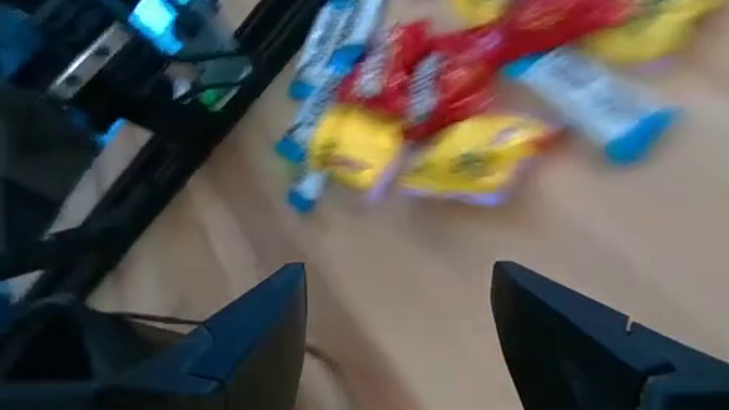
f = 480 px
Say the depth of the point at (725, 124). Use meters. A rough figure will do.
0.23 m
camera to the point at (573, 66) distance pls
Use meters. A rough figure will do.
0.27 m
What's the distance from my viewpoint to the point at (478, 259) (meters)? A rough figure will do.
0.28 m
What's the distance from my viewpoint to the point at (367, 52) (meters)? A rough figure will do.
0.38 m
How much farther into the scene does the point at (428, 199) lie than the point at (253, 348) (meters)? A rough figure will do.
0.24 m
